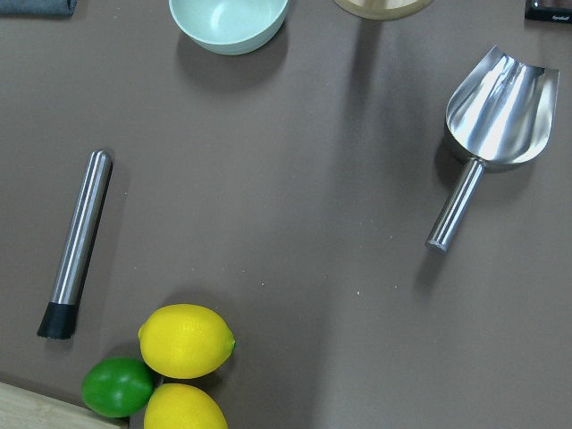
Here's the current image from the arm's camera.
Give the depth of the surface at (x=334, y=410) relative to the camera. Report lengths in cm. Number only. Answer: 39
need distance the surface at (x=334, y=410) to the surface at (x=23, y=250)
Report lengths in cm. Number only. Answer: 38
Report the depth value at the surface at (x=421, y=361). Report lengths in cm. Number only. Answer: 39
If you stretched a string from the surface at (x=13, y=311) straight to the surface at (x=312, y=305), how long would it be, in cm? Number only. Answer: 33
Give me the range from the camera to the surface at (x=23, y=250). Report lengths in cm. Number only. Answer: 47
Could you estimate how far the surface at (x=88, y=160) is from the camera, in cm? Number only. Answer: 46
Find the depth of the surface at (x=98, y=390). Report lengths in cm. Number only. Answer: 38
